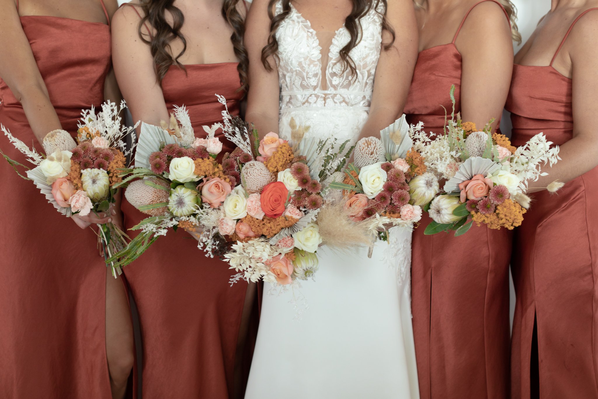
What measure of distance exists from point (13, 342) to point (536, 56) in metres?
2.79

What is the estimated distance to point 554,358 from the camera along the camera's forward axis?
2.33 metres

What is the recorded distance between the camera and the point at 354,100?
8.01ft

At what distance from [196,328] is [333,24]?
5.33 ft

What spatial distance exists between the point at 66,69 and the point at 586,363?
279 centimetres

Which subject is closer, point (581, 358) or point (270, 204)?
point (270, 204)

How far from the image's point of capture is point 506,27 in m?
2.36

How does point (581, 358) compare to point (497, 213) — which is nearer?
point (497, 213)

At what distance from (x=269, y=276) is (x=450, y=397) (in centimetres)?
127

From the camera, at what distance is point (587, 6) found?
2.33 metres

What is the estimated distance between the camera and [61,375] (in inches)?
93.5

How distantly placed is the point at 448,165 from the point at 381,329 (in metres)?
0.81

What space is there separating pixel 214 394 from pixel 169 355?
296mm

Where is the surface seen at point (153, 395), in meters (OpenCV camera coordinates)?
(-0.70, 0.94, 2.43)

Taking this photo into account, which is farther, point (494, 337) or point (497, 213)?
point (494, 337)

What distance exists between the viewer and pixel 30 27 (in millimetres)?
2383

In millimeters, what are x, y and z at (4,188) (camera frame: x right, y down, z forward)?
(-1352, -48, 2314)

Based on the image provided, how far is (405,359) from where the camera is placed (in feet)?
7.47

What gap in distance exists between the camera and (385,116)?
2336 mm

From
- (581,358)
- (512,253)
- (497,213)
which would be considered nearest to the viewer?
(497,213)

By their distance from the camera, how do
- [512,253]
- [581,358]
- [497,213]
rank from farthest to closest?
[512,253] > [581,358] > [497,213]

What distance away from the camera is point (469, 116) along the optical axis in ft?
7.71

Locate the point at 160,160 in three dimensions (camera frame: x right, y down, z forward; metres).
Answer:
(-0.52, -0.14, 1.87)
